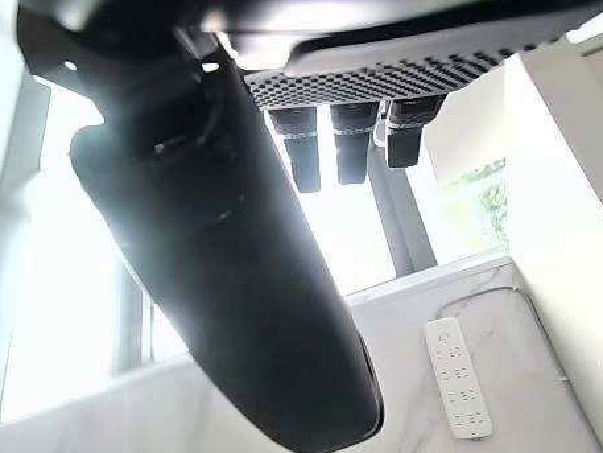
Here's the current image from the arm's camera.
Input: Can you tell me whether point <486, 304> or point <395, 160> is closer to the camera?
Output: Point <395, 160>
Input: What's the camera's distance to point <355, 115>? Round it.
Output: 14 cm
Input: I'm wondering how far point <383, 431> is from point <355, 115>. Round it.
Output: 74 cm
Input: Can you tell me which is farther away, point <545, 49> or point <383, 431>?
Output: Point <383, 431>
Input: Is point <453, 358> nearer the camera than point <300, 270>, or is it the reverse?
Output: Point <300, 270>
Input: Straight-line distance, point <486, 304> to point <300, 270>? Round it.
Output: 79 cm
